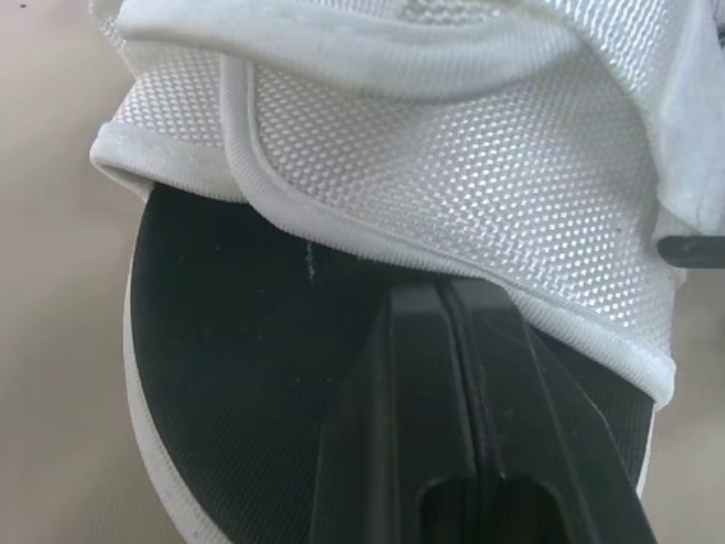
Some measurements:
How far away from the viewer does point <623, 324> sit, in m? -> 0.095 m
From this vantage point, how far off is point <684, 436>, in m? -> 0.112 m
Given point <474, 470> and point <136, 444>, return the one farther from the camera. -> point <136, 444>
